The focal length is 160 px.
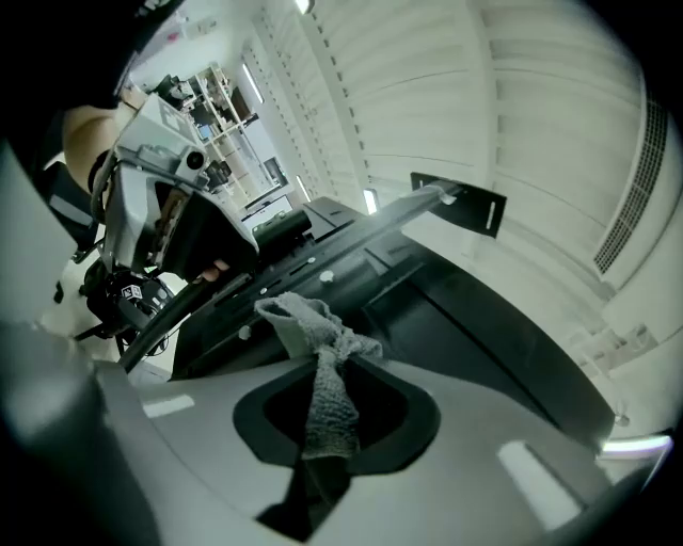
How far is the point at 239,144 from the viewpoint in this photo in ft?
10.837

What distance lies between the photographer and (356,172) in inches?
85.49

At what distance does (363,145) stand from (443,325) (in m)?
2.480

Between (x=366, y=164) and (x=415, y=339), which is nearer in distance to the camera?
(x=415, y=339)

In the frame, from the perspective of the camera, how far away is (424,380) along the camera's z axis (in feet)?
0.214

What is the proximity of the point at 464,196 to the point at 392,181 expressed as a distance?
76.92 inches

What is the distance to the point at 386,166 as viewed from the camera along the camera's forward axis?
71.16 inches

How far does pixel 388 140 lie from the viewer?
4.867 feet

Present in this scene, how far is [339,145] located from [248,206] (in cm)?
320.9

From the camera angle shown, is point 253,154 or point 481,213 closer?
point 481,213

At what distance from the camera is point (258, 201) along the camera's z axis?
13.632 ft

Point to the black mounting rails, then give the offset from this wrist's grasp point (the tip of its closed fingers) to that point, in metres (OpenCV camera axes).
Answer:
(349, 249), offset (0.018, -0.089, 0.132)

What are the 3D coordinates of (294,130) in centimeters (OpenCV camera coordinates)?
(-123.4, -365.5, 323.8)

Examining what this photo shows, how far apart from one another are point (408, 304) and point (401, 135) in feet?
6.174

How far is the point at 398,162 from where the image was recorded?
63.15 inches

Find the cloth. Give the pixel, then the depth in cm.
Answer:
[319, 369], 8.9 cm

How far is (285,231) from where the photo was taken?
0.972 ft

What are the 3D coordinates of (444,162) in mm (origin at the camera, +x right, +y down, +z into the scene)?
(917, -996, 1138)

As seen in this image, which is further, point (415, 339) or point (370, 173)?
point (370, 173)
